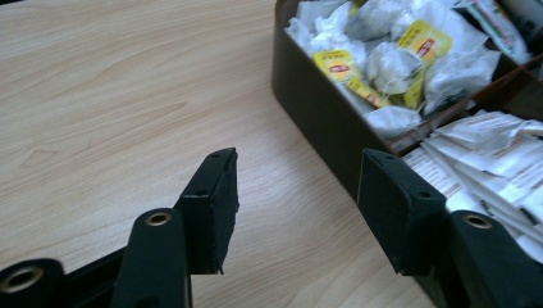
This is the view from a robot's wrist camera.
The spot at pixel x=100, y=227 has a depth from the camera of 0.164m.
From the viewpoint of this photo, the box wall near x=320, y=109 is 0.167m away.
The distance separating the spot at pixel x=439, y=181 and the box wall near x=320, y=109 is roughly 0.087m.
